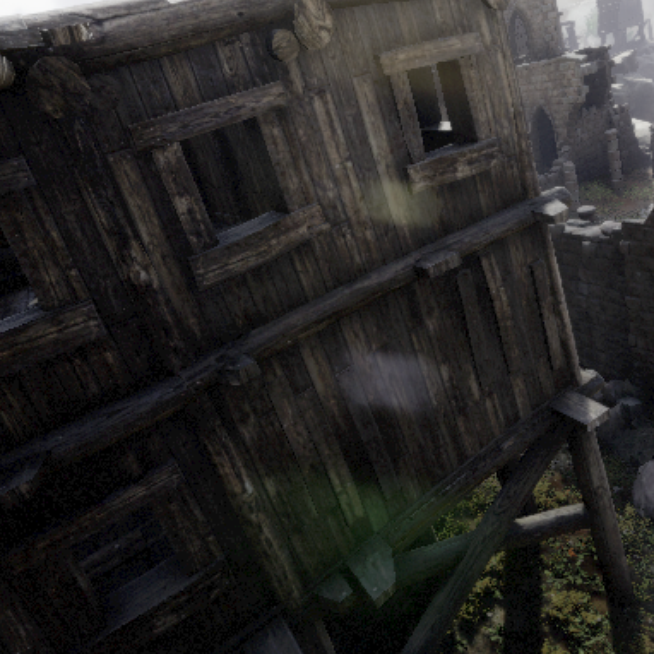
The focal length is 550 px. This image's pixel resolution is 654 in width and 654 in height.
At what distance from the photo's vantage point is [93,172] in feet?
14.4

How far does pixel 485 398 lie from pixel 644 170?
98.9 feet

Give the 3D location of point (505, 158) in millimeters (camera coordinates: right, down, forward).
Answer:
(2068, -1952, 5979)

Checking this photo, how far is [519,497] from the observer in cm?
739

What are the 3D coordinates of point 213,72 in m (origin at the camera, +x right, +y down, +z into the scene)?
(-0.95, -2.16, 4.60)

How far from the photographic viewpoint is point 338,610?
587 centimetres

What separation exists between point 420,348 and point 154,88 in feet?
12.0

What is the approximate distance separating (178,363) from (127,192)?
1.49 m

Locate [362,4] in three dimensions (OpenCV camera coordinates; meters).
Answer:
(0.33, -3.07, 4.95)

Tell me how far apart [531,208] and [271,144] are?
331 centimetres

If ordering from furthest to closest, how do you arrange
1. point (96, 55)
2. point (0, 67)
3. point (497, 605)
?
point (497, 605) → point (96, 55) → point (0, 67)

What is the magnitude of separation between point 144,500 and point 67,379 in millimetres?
1234

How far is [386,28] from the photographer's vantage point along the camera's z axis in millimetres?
5112

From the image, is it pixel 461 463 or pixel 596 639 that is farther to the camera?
pixel 596 639

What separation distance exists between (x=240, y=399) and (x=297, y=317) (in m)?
0.92

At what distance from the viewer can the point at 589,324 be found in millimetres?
14401

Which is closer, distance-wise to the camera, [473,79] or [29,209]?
[29,209]

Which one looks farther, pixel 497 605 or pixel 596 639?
pixel 497 605

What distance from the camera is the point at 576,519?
8228 millimetres

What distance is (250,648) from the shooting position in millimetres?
5776

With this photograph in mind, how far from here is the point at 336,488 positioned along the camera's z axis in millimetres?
5898

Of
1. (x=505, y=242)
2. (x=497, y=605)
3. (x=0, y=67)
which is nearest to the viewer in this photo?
(x=0, y=67)

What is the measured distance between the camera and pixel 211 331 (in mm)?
5109
